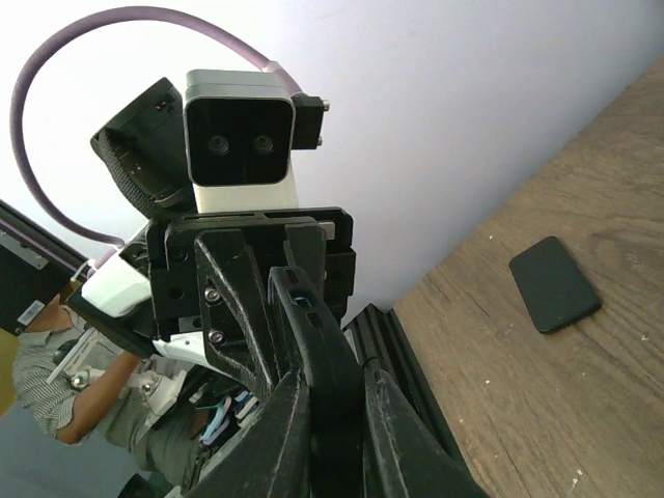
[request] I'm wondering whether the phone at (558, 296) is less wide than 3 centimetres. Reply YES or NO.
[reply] NO
